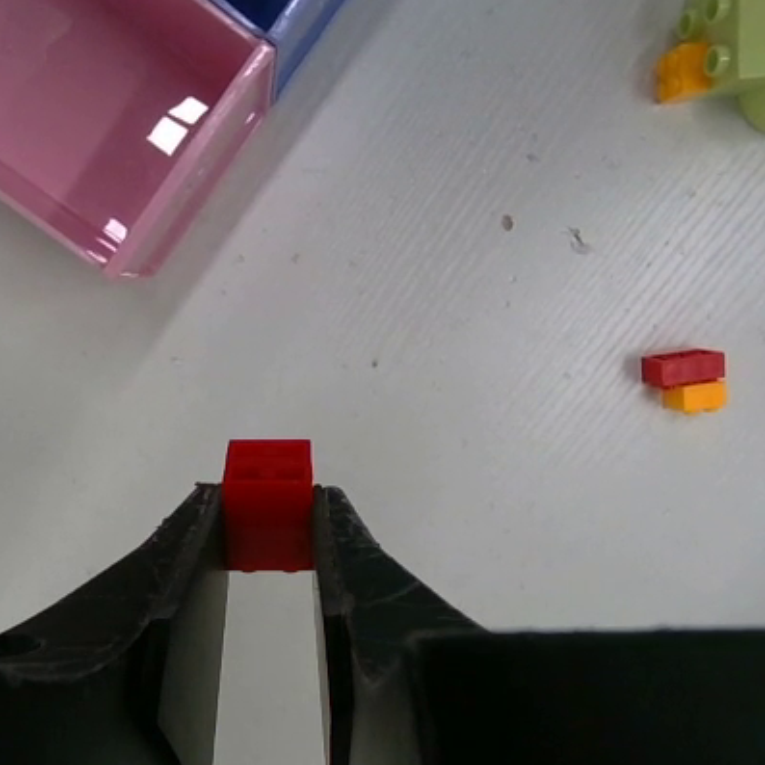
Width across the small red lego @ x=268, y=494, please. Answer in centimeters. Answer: 1.6 cm
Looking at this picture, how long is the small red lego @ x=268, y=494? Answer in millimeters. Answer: 24 mm
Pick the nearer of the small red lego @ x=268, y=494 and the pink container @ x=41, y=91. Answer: the small red lego
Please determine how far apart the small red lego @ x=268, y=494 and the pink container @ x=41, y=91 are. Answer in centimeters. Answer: 19.7 cm
